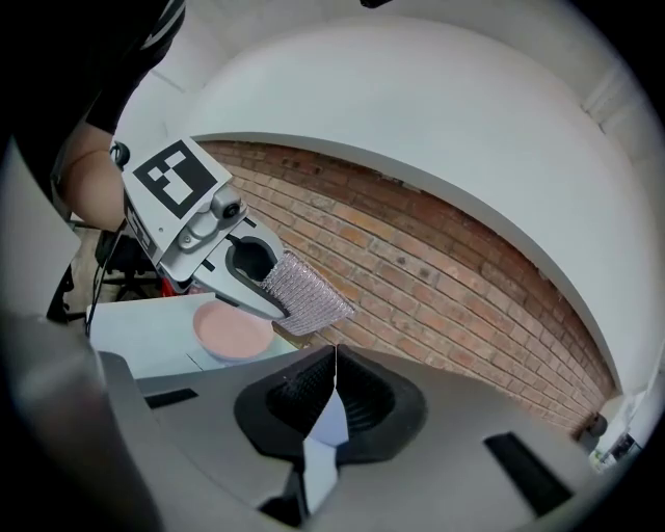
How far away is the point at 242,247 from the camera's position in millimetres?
158

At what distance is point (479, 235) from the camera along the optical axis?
407 mm

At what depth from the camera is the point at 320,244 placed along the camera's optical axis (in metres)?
0.568

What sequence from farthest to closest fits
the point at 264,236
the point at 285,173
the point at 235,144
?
the point at 235,144, the point at 285,173, the point at 264,236

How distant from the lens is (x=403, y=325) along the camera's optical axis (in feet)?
1.566

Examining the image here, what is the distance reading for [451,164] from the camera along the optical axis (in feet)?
1.044

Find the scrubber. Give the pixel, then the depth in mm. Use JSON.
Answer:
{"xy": [304, 293], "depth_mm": 141}

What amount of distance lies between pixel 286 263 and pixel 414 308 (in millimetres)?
467

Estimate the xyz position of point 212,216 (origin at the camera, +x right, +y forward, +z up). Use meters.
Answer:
(-0.106, 0.112, 0.043)

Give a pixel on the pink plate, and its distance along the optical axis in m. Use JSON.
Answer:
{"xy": [234, 334], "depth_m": 0.419}

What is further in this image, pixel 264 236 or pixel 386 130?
pixel 386 130

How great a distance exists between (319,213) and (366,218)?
17.7cm

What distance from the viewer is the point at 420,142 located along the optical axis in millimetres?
338

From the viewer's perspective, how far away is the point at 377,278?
50.7 centimetres

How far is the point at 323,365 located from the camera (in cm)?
8.8

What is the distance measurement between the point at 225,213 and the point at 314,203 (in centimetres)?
50.2

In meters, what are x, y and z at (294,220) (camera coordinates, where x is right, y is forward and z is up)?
(-0.167, 0.604, 0.182)

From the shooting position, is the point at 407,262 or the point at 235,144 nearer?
the point at 407,262

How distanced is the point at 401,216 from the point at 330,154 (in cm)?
33.8
